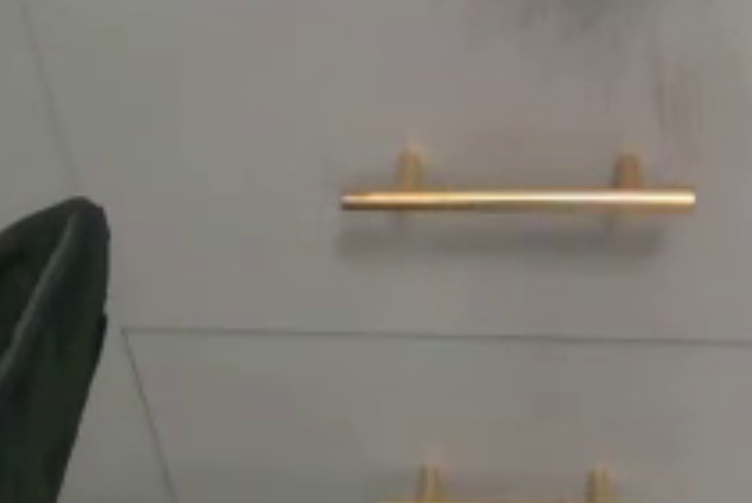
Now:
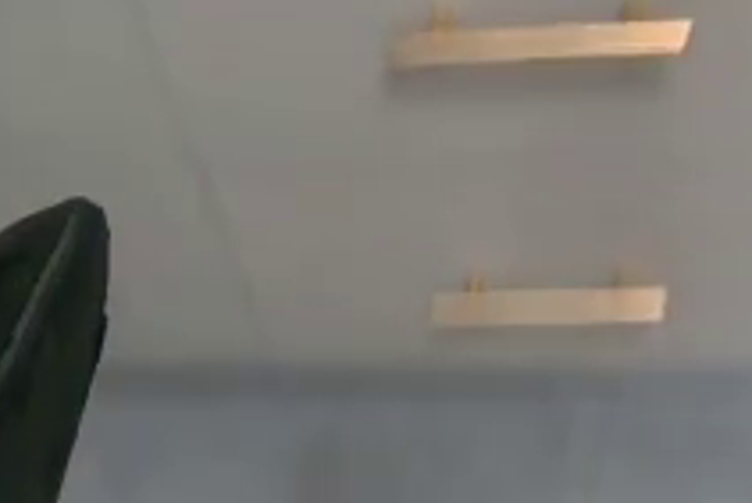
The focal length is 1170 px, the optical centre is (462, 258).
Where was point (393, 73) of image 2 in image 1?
[354, 232]
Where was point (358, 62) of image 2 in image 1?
[314, 217]
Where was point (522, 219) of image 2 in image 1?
[489, 410]
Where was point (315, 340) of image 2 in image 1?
out of view
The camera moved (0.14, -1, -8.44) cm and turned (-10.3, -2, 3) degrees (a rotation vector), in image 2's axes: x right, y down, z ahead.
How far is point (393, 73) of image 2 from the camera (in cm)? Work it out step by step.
Match in image 1: (354, 232)
Lens distortion: small
Corrected for the turn = (354, 232) rotated by (10.3, 2, -3) degrees = (387, 24)
Disparity in y = 24 - 73 = -49 px
Pixels from centre = 24 - 258 = -234 px
Depth = (focal length * move down - pixels from centre * move ahead) / disparity = (1170 * (-1) - (-234) * (-8.44)) / (-49) = (-1170 - 1974.96) / (-49) = -3144.96 / (-49) = 64.2 cm
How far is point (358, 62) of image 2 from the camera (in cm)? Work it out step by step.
Match in image 1: (314, 217)
Lens distortion: small
Corrected for the turn = (314, 217) rotated by (10.3, 2, -3) degrees = (345, 10)
Disparity in y = 10 - 62 = -52 px
Pixels from centre = 10 - 258 = -248 px
Depth = (focal length * move down - pixels from centre * move ahead) / disparity = (1170 * (-1) - (-248) * (-8.44)) / (-52) = (-1170 - 2093.12) / (-52) = -3263.12 / (-52) = 62.8 cm
